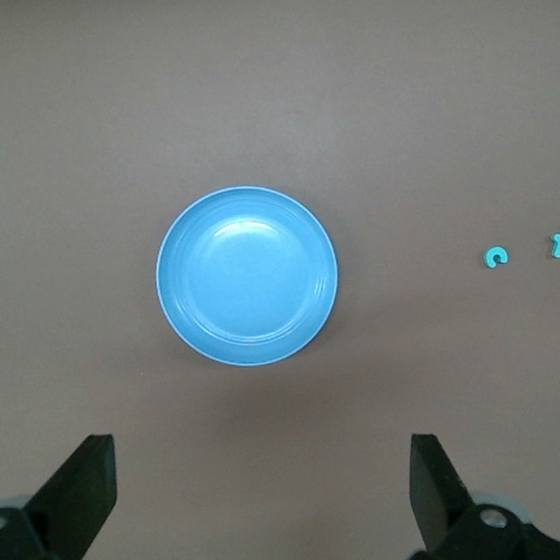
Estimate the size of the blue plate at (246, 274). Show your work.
Physical size ≈ 19.9 cm
Edge pixels: (157, 276), (338, 276)
Apparent size = 338 - 157 = 181 px
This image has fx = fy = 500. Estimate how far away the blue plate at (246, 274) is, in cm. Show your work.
Distance = focal length * physical size / apparent size = 500 * 19.9 / 181 = 55.0 cm
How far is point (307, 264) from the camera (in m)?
0.567
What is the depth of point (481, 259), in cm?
57.7
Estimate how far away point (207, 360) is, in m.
0.579
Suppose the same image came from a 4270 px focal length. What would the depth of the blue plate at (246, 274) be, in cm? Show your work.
Distance = focal length * physical size / apparent size = 4270 * 19.9 / 181 = 469.5 cm
